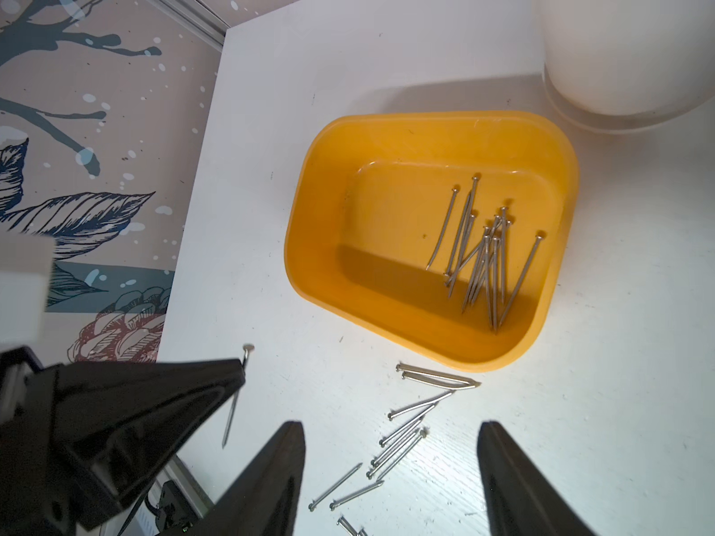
Counting only the direction the gripper points, the shallow yellow-orange plastic storage box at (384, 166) is ahead of the jaw tips by 27.1 cm.
The side offset from the fingertips to the shallow yellow-orange plastic storage box works out to 0.8 cm to the left.
